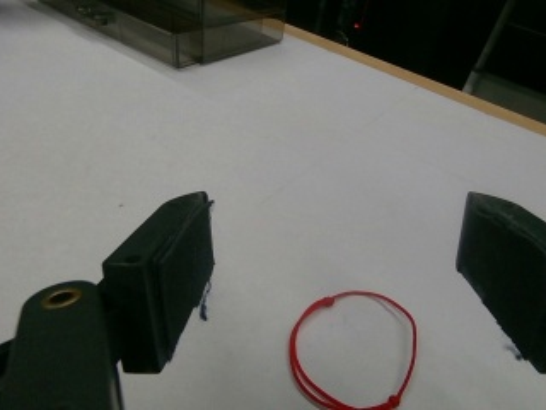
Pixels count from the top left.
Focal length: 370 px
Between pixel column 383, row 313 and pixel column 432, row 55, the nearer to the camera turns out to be pixel column 383, row 313.
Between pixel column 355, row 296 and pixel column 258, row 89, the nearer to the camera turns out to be pixel column 355, row 296.
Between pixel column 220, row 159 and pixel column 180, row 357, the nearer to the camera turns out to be pixel column 180, row 357.
